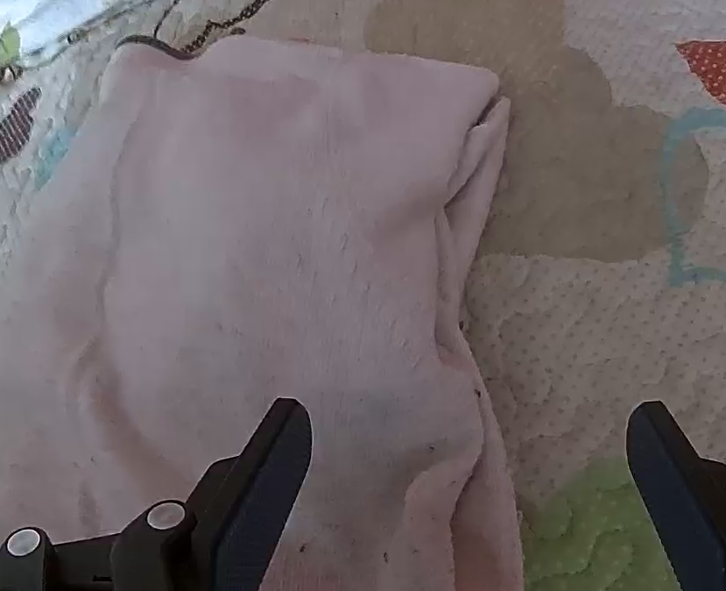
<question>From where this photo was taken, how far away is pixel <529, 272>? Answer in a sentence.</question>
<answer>Pixel <529, 272> sits 199 mm from the camera.</answer>
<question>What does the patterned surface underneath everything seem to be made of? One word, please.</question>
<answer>fabric</answer>
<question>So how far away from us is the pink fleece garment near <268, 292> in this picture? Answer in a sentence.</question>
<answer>The distance between the lens and the pink fleece garment near <268, 292> is 161 mm.</answer>
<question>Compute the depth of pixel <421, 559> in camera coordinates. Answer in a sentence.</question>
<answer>The distance from the camera to pixel <421, 559> comes out to 117 mm.</answer>
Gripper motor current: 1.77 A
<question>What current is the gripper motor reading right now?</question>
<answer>1.77 A</answer>
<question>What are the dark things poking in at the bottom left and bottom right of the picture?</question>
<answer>the gripper's fingers</answer>
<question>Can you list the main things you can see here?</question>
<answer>pink cloth, patterned quilted cover, two gripper fingers</answer>
